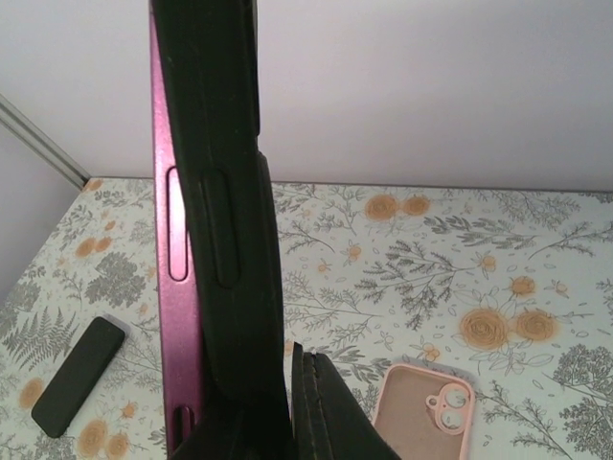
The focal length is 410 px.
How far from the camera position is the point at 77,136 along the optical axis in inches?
27.23

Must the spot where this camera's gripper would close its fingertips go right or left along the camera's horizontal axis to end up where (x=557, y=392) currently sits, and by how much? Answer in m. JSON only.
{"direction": "right", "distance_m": 0.204}

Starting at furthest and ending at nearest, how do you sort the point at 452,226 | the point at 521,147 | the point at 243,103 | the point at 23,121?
the point at 23,121
the point at 452,226
the point at 521,147
the point at 243,103

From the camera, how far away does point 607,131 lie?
0.369 meters

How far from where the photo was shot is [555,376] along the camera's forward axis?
1.135ft

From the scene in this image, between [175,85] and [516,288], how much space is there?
40.9cm

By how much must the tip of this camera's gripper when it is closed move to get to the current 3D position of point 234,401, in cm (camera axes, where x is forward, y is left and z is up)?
(-2.8, 0.6, 0.6)

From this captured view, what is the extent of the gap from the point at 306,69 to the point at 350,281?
226 millimetres

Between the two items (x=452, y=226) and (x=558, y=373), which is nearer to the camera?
(x=558, y=373)

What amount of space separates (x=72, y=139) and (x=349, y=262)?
560 millimetres

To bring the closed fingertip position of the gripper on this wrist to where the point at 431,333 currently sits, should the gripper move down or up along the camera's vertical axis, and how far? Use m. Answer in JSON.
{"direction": "down", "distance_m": 0.063}

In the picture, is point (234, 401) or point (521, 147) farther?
point (521, 147)

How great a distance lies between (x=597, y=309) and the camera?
14.34 inches

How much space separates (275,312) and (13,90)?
30.53 inches

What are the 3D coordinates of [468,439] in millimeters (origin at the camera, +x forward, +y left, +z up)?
(339, -130, -169)

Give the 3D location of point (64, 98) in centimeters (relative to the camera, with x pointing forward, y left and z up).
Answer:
(60.1, 37.2, 20.3)

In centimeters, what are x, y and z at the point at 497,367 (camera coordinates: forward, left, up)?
(36.3, -16.3, -11.8)

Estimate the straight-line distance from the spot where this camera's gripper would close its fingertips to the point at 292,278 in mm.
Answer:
394

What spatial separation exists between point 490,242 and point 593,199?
0.335 ft

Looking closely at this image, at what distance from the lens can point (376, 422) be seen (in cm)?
36.6

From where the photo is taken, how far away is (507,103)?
37.5cm

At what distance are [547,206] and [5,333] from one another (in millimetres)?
770

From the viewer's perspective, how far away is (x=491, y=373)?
1.187 feet

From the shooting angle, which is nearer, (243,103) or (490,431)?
(243,103)

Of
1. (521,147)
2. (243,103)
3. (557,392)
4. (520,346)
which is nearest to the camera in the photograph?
(243,103)

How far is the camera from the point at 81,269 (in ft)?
2.094

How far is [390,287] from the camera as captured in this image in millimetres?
439
